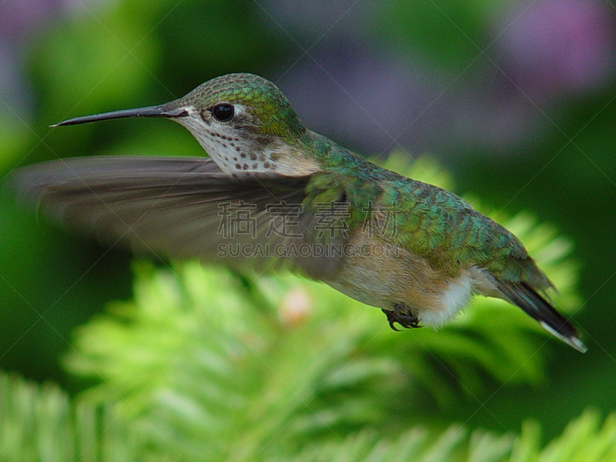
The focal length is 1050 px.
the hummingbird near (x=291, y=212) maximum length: 8.0 cm
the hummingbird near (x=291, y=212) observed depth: 14.6 cm
